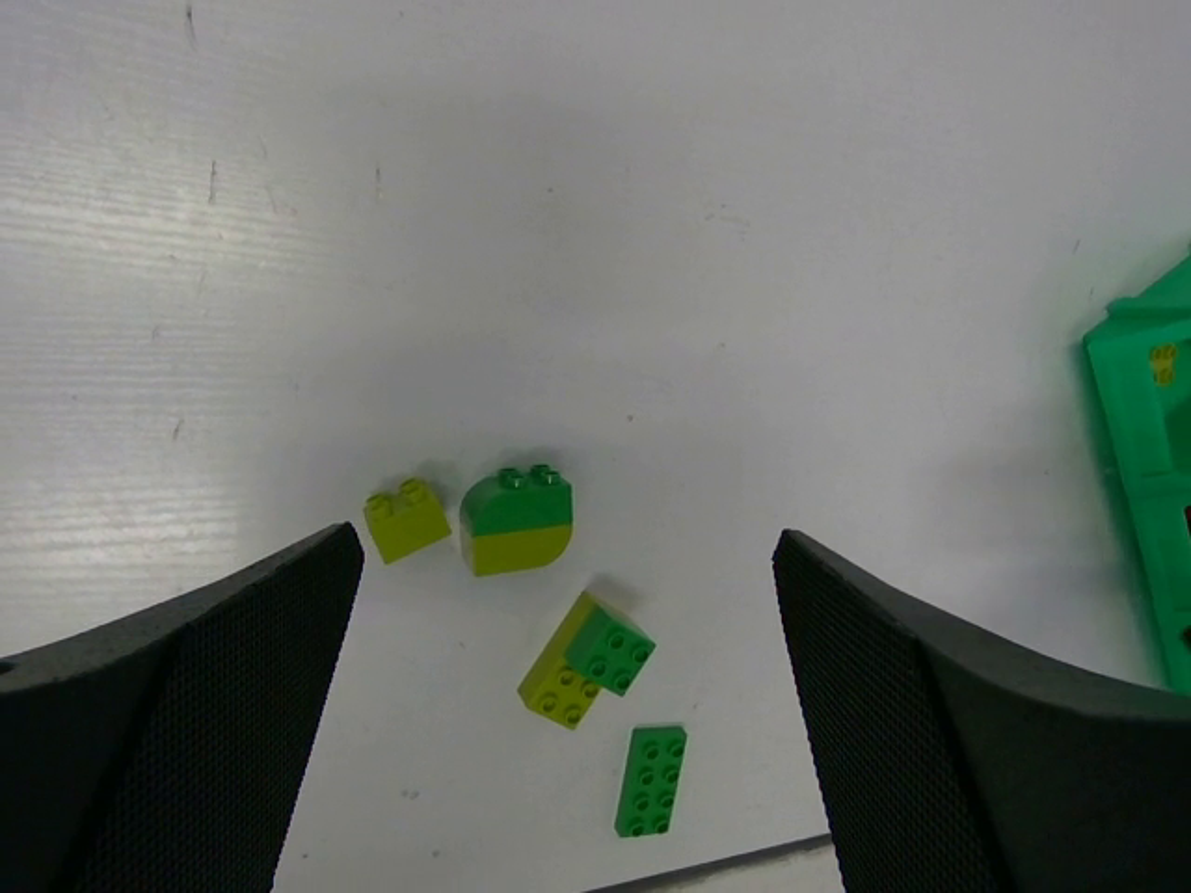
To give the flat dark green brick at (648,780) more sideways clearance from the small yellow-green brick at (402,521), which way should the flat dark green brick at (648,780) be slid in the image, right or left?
right
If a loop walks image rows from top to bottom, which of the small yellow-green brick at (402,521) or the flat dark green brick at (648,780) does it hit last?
the flat dark green brick
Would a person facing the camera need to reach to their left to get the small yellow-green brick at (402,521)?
no
